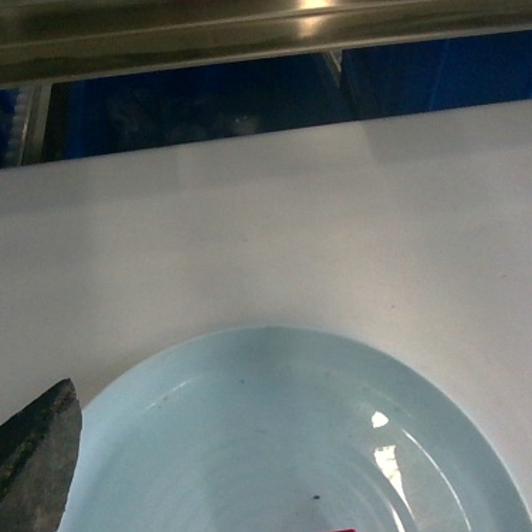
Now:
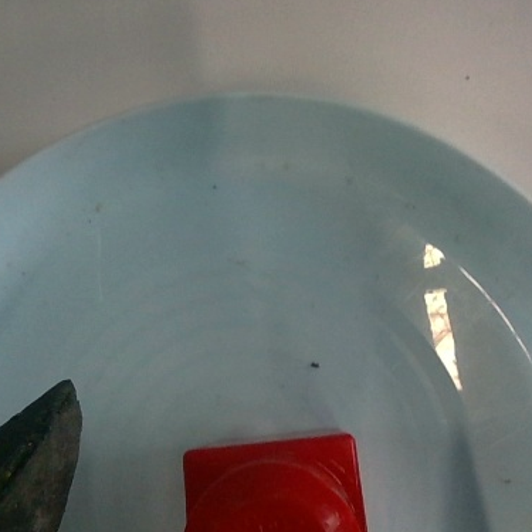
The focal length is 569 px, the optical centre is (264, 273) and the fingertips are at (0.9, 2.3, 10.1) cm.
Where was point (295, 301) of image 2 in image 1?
[300, 454]
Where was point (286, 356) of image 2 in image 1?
[297, 492]
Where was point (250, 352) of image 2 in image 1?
[274, 490]
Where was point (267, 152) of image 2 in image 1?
[275, 358]
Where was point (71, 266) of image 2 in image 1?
[149, 438]
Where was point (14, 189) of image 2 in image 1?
[116, 389]
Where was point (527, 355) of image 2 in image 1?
[447, 483]
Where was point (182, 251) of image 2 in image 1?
[223, 425]
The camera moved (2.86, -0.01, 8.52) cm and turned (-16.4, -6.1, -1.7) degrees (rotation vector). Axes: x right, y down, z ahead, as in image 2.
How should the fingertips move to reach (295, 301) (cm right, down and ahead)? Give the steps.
In image 1: (300, 454)
Lens distortion: small
Without the rotation = (300, 454) rotated by (16.4, 6.1, 1.7) degrees = (356, 288)
Shift in x = 356 - 295 = 61 px
Pixels from centre = 356 - 264 = 92 px
Depth = (focal length * move right - pixels from centre * move ahead) / shift = (569 * 2.86 - 92 * 8.52) / 61 = (1627.34 - 783.84) / 61 = 843.5 / 61 = 13.8 cm
Right of the camera = (x - centre x) * depth / focal length = (295 - 264) * 13.8 / 569 = 0.8 cm
Down from the camera = (y - centre y) * depth / focal length = (301 - 273) * 13.8 / 569 = 0.7 cm
From the fingertips = (right, down, depth) - fingertips = (0.8, 0.7, 13.8) - (0.9, 2.3, 10.1) = (-0.1, -1.6, 3.7) cm
Between the fingers? no
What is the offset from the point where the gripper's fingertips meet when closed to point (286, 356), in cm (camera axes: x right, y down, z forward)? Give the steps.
In image 1: (297, 492)
Lens distortion: small
Without the rotation = (297, 492) rotated by (16.4, 6.1, 1.7) degrees = (351, 322)
Shift in x = 351 - 286 = 65 px
Pixels from centre = 351 - 264 = 87 px
Depth = (focal length * move right - pixels from centre * move ahead) / shift = (569 * 2.86 - 87 * 8.52) / 65 = (1627.34 - 741.24) / 65 = 886.1 / 65 = 13.6 cm
Right of the camera = (x - centre x) * depth / focal length = (286 - 264) * 13.6 / 569 = 0.5 cm
Down from the camera = (y - centre y) * depth / focal length = (356 - 273) * 13.6 / 569 = 2.0 cm
From the fingertips = (right, down, depth) - fingertips = (0.5, 2.0, 13.6) - (0.9, 2.3, 10.1) = (-0.4, -0.3, 3.5) cm
Between the fingers? no
